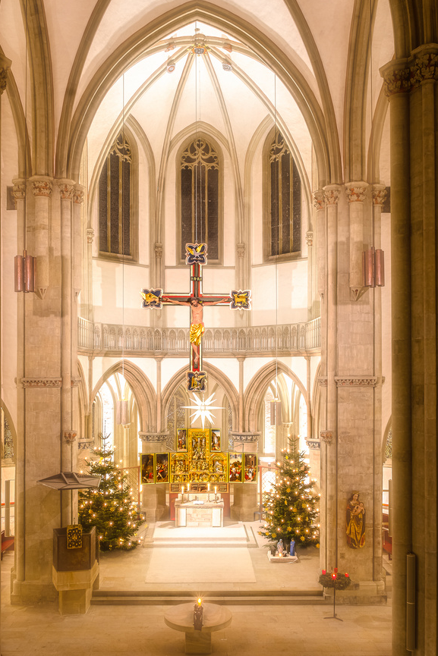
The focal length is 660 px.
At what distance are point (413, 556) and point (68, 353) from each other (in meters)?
8.61

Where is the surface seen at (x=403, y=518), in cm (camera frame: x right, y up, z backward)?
(216, -224, -766)

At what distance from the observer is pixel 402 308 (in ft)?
25.6

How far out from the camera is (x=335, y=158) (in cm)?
1434

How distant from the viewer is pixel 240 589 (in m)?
13.9

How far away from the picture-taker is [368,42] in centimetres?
1332

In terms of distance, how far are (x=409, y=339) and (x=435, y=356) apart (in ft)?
1.43

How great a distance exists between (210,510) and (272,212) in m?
10.0

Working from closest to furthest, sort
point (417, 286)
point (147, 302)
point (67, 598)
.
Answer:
1. point (417, 286)
2. point (67, 598)
3. point (147, 302)

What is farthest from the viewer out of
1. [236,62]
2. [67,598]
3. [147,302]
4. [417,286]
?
[236,62]

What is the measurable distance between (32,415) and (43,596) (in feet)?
12.3

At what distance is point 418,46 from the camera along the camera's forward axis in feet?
25.8

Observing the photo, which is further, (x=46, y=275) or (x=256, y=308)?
(x=256, y=308)

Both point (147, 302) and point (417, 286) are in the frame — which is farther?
point (147, 302)

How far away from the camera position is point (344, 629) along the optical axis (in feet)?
39.4

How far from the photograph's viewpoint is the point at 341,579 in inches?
504

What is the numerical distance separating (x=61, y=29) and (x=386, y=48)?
6.62 meters

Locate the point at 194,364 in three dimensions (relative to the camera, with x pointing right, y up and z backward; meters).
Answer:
(-0.58, -0.87, -15.57)

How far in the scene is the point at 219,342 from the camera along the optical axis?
864 inches

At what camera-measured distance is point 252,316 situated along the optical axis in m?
22.2

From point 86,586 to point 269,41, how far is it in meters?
12.2

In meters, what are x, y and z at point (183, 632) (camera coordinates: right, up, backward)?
(-0.65, -5.61, -11.79)

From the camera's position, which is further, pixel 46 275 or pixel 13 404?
pixel 13 404
